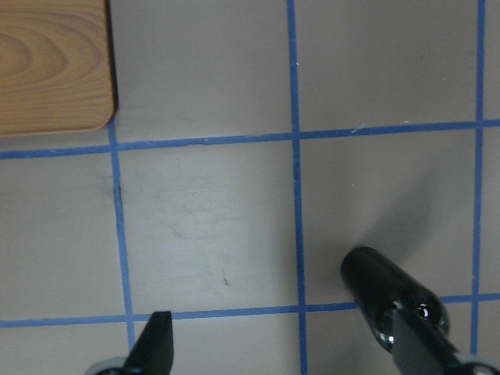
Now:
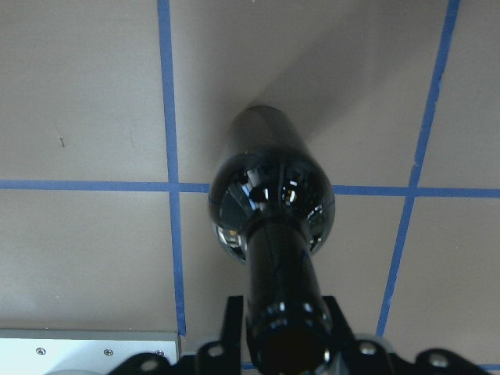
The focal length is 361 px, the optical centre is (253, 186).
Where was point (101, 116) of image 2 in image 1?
[254, 262]
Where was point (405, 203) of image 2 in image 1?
[472, 307]
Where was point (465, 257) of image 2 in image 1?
out of view
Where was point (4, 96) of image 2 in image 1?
[191, 254]
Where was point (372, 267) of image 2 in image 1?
hidden
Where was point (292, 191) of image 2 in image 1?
[425, 309]
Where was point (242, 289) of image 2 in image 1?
out of view
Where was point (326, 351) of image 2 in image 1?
on the gripper
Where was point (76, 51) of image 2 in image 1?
[241, 223]
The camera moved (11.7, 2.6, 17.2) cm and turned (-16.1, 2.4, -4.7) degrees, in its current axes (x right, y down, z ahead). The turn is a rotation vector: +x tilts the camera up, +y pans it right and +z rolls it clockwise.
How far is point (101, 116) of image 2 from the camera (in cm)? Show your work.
Match in image 1: (254, 262)
Lens distortion: small
Corrected for the turn = (254, 262) rotated by (16.1, -2.4, 4.7) degrees = (237, 159)
Shift in x = 237 - 101 = 136 px
Pixels from centre = 237 - 253 = -16 px
Depth = (focal length * move right - pixels from centre * move ahead) / shift = (361 * 11.7 - (-16) * 17.2) / 136 = (4223.7 - (-275.2)) / 136 = 4498.9 / 136 = 33.1 cm
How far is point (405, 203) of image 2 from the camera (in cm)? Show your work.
Match in image 1: (472, 307)
Lens distortion: small
Corrected for the turn = (472, 307) rotated by (16.1, -2.4, 4.7) degrees = (435, 215)
Shift in x = 435 - 405 = 30 px
Pixels from centre = 435 - 253 = 182 px
Depth = (focal length * move right - pixels from centre * move ahead) / shift = (361 * 11.7 - 182 * 17.2) / 30 = (4223.7 - 3130.4) / 30 = 1093.3 / 30 = 36.4 cm
